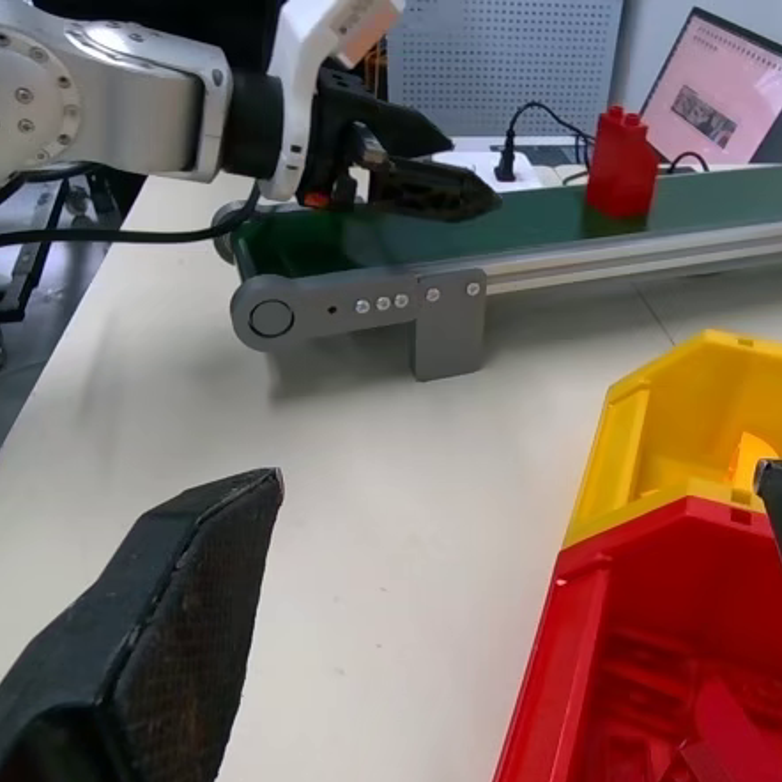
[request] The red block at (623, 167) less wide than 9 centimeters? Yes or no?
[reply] Yes
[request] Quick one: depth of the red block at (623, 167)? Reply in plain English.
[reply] From where the picture was taken, the red block at (623, 167) is about 0.428 meters away.
